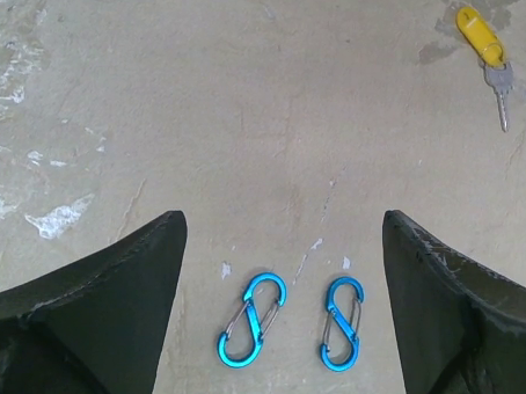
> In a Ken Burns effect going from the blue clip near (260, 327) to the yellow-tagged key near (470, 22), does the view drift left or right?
right
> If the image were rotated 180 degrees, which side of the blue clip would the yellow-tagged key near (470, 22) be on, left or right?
left
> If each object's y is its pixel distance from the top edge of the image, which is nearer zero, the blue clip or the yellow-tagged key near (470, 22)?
the yellow-tagged key
